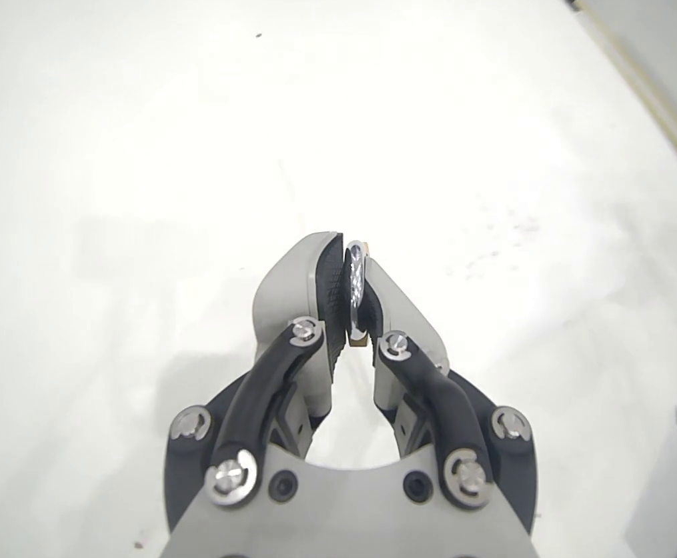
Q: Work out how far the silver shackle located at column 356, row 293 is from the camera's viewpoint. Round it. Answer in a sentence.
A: The silver shackle located at column 356, row 293 is at a depth of 11 cm.
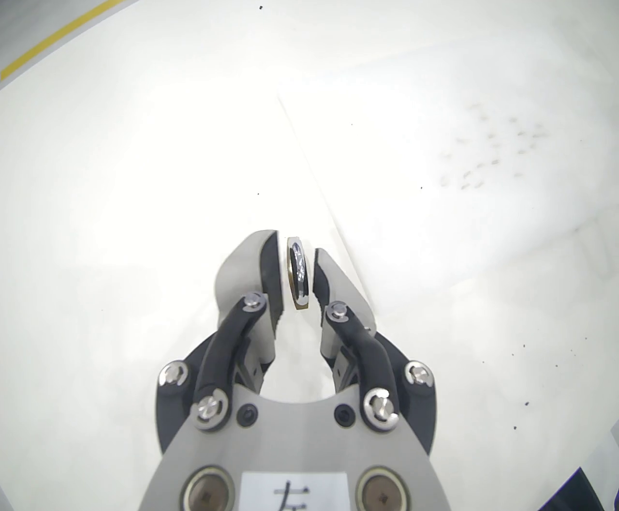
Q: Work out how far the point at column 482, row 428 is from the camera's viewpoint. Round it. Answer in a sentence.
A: The point at column 482, row 428 is at a depth of 16 cm.
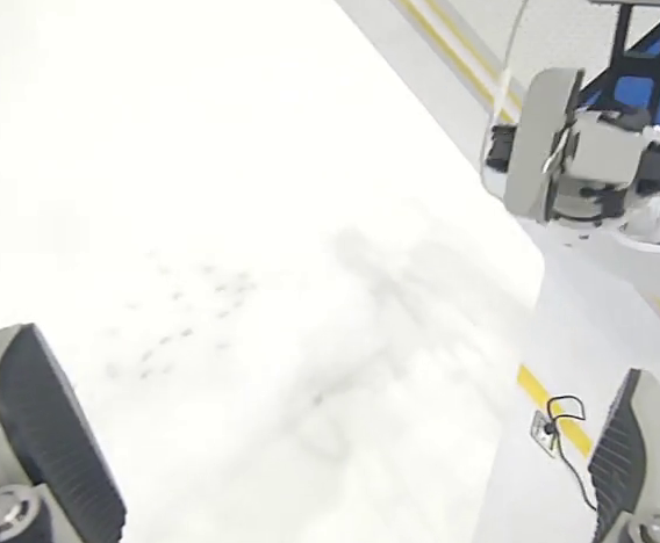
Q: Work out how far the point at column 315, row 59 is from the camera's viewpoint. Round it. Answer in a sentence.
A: The point at column 315, row 59 is at a depth of 59 cm.
